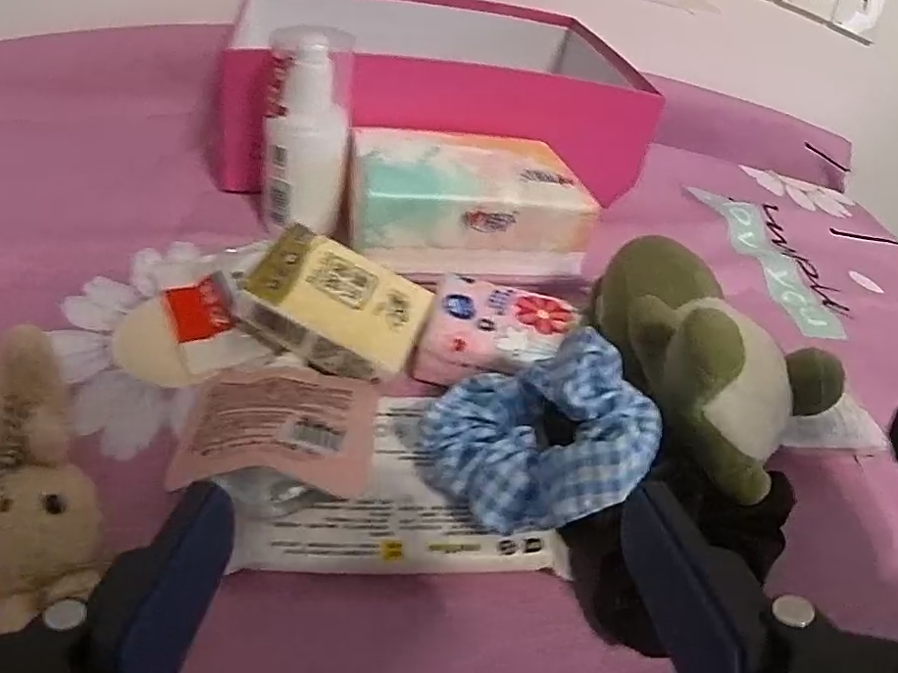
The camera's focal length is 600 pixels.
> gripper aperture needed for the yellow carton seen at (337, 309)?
Around 73 millimeters.
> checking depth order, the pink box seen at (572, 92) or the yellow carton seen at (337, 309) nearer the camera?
The yellow carton.
